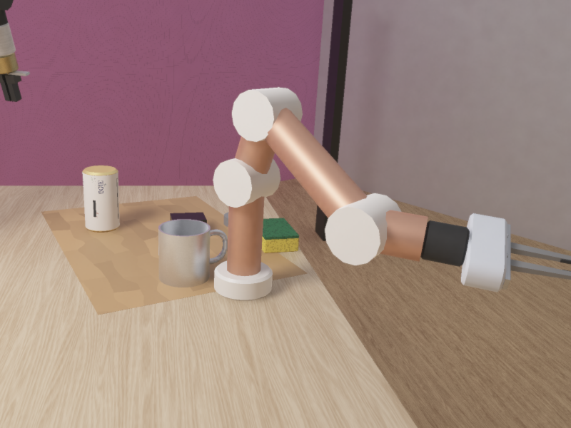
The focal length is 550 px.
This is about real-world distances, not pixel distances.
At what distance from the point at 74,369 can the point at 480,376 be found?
75.91 inches

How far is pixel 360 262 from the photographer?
2.112 ft

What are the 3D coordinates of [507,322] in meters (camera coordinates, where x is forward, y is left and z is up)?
(2.673, -1.071, -0.522)

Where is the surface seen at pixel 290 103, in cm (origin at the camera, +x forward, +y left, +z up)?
(78.1, -0.8, 15.7)

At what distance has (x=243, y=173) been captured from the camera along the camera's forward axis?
0.792 meters

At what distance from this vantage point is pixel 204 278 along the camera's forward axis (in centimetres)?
90.4

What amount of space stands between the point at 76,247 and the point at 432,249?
0.670m

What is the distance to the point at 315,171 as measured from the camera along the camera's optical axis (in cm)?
69.6

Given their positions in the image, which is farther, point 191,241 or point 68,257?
point 68,257

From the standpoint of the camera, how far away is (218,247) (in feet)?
3.466

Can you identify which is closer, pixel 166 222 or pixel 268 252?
pixel 166 222

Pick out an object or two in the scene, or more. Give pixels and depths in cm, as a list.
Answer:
- can (101, 198): 107.1 cm
- mug (186, 252): 86.8 cm
- sponge (278, 236): 104.1 cm

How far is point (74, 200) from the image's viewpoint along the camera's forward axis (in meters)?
1.280

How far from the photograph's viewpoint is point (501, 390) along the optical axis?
213.6 centimetres

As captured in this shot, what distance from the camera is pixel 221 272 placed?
0.865 metres

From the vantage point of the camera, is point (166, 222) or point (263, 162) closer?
point (263, 162)

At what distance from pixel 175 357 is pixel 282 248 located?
39.4 cm

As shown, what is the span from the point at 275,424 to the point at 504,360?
6.650 ft
